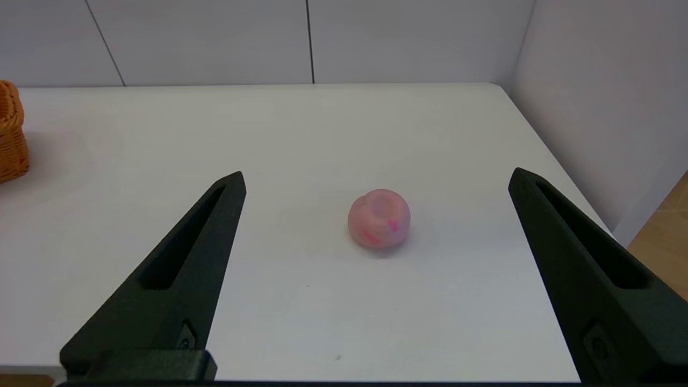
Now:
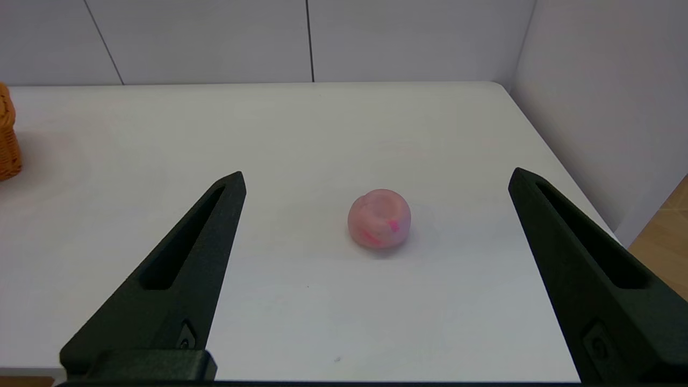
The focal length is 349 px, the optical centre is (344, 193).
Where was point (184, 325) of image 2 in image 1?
on the gripper
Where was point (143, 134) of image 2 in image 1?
[145, 135]
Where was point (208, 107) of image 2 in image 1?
[209, 108]
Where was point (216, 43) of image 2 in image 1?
[217, 45]
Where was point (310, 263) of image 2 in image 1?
[310, 262]
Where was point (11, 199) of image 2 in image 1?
[14, 199]
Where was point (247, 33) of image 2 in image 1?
[248, 35]
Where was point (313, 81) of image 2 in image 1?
[313, 83]
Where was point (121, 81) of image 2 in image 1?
[123, 83]
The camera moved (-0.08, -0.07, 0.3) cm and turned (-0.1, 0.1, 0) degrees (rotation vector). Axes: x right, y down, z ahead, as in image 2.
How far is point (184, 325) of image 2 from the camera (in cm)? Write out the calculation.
Same point in image 1: it moves with the camera, so can't triangulate
Depth ~ 7.6 cm
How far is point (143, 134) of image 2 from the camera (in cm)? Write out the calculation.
Same point in image 1: (145, 135)
Lens distortion: small
Without the rotation = (145, 135) rotated by (0.1, -0.1, 0) degrees = (144, 134)
Disparity in x = 144 - 143 = 1 px, too small to triangulate
Depth ~ 58.3 cm
